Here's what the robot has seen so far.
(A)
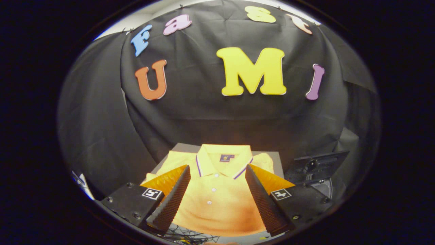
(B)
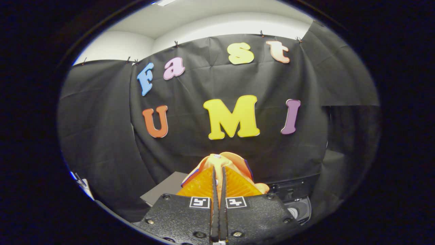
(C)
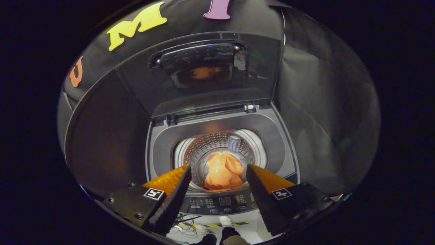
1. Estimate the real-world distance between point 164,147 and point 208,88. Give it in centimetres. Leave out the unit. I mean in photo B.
66.6
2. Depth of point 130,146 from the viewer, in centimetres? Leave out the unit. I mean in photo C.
20.7
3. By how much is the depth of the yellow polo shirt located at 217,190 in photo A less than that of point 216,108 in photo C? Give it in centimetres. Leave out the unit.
9.9
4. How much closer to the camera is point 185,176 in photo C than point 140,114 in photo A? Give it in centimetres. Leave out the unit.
58.7
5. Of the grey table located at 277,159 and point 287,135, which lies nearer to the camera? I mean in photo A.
grey table located at 277,159
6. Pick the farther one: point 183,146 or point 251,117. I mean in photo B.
point 183,146
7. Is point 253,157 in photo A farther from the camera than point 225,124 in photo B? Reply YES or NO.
NO
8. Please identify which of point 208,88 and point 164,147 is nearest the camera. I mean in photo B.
point 208,88
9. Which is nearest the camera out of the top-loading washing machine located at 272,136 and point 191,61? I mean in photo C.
point 191,61
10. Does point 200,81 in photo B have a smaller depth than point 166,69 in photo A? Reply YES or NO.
NO
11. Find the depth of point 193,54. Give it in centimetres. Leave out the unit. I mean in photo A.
46.9
